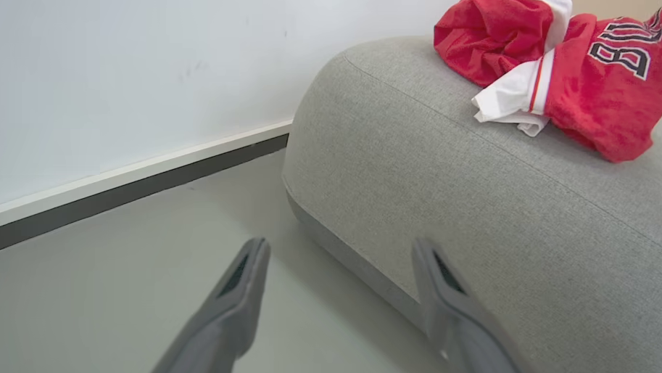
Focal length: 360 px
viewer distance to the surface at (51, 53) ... 41.3cm
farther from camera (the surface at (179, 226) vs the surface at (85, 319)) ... The surface at (179, 226)
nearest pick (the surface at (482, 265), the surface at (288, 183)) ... The surface at (482, 265)
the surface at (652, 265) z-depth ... 30.5cm
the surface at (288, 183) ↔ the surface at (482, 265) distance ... 30.5cm
